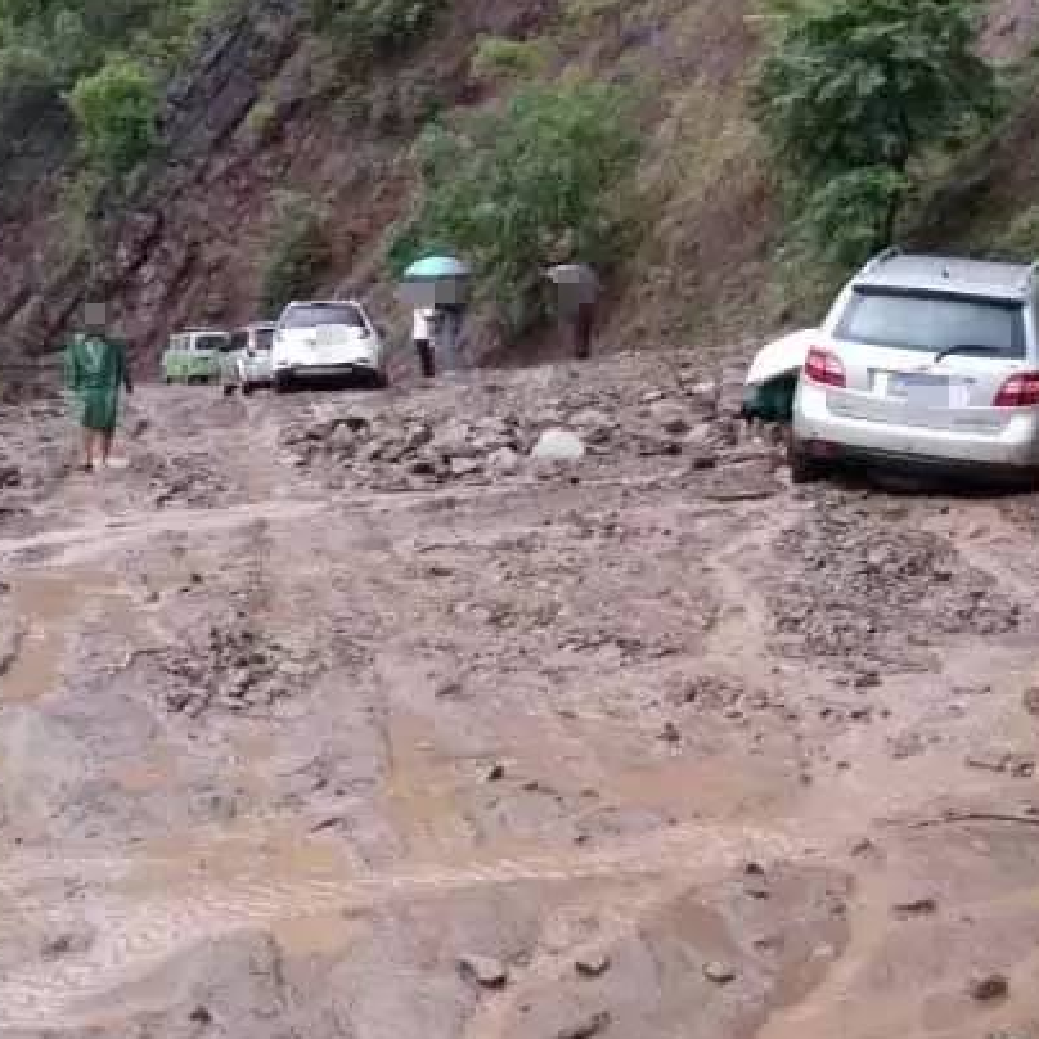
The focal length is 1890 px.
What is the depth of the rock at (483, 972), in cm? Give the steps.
Edges: (457, 960), (508, 979)
True size ≈ 15.9 cm
Apparent size = √((508 - 457)² + (979 - 960)²) = 54 px
Distance = focal length · true size / apparent size = 1890 · 15.9 / 54 = 556.5 cm
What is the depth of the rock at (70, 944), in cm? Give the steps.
Edges: (39, 949), (94, 936)
True size ≈ 17.2 cm
Apparent size = √((94 - 39)² + (949 - 936)²) = 57 px
Distance = focal length · true size / apparent size = 1890 · 17.2 / 57 = 570.3 cm
